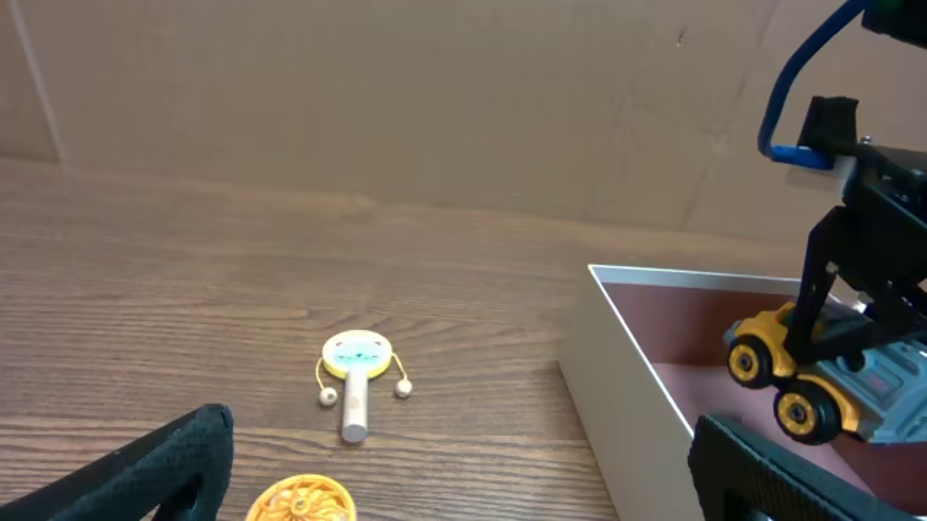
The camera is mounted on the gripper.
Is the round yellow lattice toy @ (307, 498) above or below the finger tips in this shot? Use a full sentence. In the shot, the round yellow lattice toy @ (307, 498) is below the finger tips.
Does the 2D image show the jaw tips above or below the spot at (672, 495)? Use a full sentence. In the 2D image, the jaw tips are above the spot at (672, 495).
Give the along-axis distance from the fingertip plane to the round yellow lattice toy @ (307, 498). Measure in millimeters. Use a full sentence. The axial distance from the jaws to the round yellow lattice toy @ (307, 498) is 82 mm.
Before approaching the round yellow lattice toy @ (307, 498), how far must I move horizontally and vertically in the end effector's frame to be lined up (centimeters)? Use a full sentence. In the gripper's frame, pointing the fingers straight at the round yellow lattice toy @ (307, 498) calls for a shift of 7.6 cm left and 13.1 cm down.
